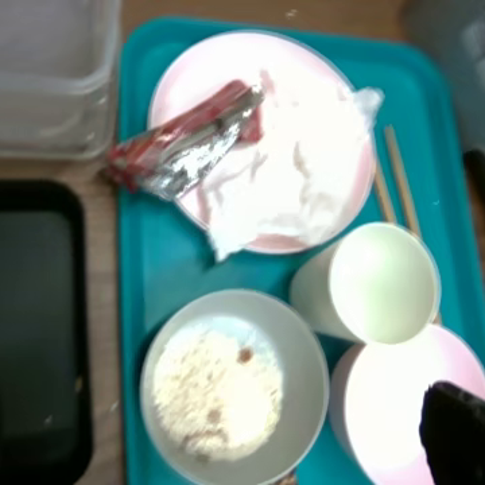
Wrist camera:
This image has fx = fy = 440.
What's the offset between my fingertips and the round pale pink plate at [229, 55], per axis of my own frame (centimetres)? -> 1.3 cm to the right / 5.3 cm up / 31.7 cm forward
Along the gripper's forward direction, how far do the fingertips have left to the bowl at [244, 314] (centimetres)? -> 18.7 cm
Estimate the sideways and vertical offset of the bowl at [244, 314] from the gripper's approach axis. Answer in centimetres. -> 2.2 cm to the right / 11.0 cm down
